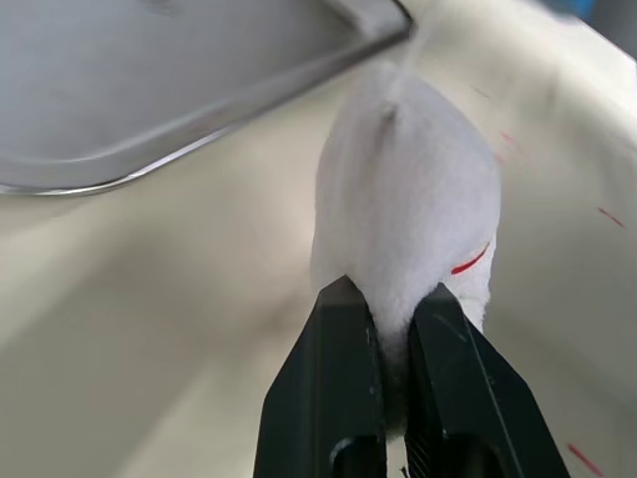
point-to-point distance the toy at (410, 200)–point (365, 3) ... 30.3 cm
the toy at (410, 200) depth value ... 7.4 cm
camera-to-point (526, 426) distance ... 6.0 cm
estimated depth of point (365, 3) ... 33.4 cm
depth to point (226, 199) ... 18.2 cm
